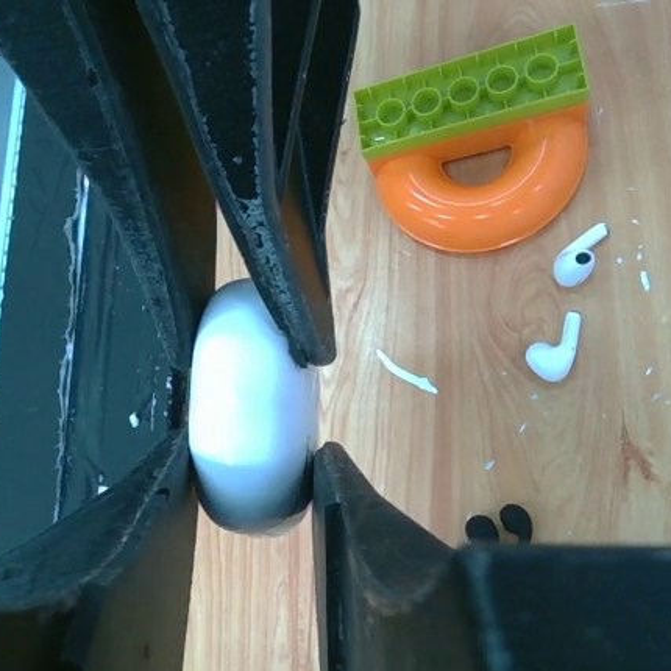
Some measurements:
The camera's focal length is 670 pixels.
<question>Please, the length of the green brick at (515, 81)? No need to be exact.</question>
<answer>0.09 metres</answer>
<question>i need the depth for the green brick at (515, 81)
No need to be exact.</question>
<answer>0.28 metres</answer>
